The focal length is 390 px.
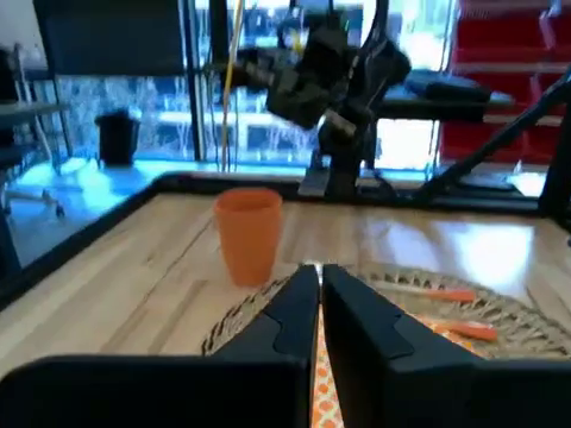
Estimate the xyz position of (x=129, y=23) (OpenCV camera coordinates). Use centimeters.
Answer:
(-110.4, -134.6, 270.8)

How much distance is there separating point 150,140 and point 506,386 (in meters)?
3.47

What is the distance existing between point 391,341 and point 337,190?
0.64 m

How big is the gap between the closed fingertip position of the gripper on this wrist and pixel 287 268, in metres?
0.39

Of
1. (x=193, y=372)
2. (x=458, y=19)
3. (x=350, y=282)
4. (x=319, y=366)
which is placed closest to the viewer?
(x=193, y=372)

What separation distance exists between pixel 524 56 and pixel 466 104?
138.9 centimetres

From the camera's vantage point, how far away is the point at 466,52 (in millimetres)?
2024

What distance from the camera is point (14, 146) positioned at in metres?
2.04

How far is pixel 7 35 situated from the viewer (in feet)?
8.87

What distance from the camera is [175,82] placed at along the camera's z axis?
306.8 centimetres

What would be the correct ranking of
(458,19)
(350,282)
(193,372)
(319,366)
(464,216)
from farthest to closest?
1. (458,19)
2. (464,216)
3. (319,366)
4. (350,282)
5. (193,372)

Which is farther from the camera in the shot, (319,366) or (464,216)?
(464,216)

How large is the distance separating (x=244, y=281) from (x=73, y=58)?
3001 mm

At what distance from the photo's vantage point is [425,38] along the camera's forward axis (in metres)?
2.65

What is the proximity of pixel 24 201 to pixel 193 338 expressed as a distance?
2.62m

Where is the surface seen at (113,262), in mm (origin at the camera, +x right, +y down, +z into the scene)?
(-227, 64, 505)

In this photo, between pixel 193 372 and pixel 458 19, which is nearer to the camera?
pixel 193 372

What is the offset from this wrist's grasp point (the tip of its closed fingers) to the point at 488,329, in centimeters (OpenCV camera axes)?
(18.9, 9.3, 26.5)

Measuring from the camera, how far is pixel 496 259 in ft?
1.71

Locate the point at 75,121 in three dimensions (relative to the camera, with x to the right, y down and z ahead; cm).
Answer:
(-173.6, -76.2, 316.6)

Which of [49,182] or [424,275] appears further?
[49,182]

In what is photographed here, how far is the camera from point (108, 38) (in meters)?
2.73

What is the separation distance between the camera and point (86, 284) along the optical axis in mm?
452

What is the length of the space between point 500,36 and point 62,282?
242.1 centimetres

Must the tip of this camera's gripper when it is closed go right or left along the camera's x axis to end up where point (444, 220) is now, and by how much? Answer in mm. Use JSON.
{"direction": "right", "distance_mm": 252}

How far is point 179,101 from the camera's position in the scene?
122.95 inches

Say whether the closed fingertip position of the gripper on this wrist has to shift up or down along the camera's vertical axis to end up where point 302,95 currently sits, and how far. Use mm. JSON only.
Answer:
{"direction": "up", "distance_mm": 169}
